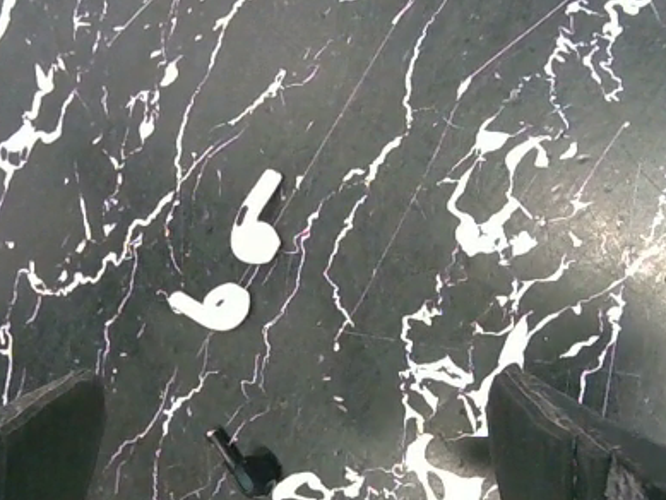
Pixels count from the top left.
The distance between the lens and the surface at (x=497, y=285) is 21.1 centimeters.
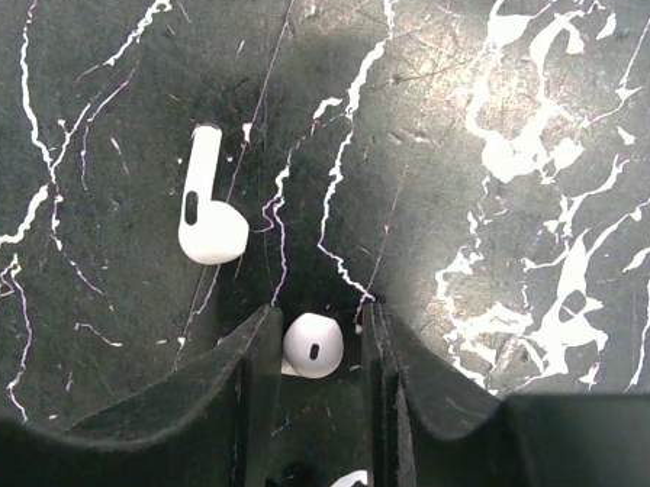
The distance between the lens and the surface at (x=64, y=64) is 13.7 centimeters.
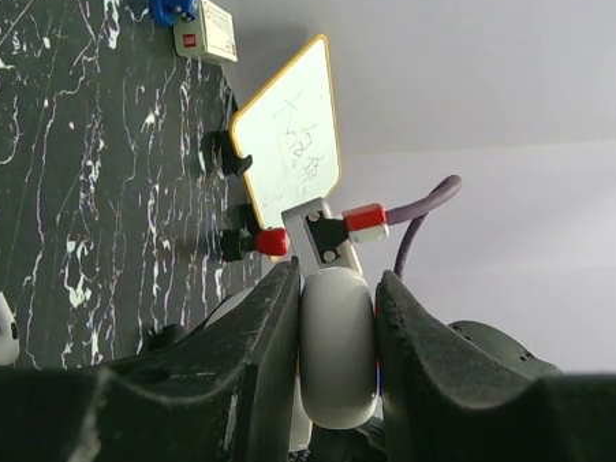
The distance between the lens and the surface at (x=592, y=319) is 82.2 centimeters.
